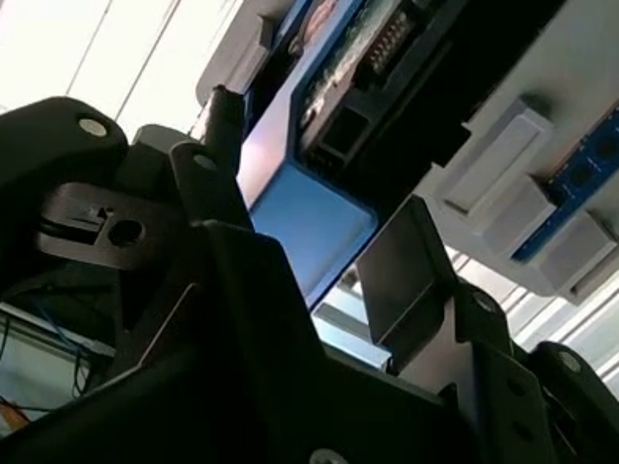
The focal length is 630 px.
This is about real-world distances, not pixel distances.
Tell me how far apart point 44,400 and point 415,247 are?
1.353 metres

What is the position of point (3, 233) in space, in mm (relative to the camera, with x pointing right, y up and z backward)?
(-45, 0, -89)

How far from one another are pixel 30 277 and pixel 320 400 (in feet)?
0.186

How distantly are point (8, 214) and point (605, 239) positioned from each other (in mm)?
259

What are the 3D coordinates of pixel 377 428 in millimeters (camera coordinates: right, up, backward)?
(9, -25, -82)

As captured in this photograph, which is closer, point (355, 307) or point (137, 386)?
point (137, 386)

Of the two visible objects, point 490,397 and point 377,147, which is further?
point 377,147

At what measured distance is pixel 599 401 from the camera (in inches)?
4.53

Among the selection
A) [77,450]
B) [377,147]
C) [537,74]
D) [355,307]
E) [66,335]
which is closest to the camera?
[77,450]

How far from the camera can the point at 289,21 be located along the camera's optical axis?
9.13 inches

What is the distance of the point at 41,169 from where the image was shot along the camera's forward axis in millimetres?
91

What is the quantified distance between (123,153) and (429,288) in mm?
66

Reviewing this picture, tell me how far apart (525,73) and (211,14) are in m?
0.130

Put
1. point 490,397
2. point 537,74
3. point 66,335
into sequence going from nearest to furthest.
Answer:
point 490,397, point 537,74, point 66,335

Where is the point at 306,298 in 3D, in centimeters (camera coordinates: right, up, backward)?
(-0.1, -1.4, -12.9)

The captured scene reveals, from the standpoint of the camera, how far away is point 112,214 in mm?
103

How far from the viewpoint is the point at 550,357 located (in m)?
0.122

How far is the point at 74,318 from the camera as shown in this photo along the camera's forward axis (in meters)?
1.176

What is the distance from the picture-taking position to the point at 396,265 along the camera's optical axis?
145 millimetres

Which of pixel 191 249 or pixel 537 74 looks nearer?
pixel 191 249

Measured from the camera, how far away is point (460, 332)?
113 millimetres

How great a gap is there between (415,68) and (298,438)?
0.221 ft

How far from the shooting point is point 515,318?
1.108 feet
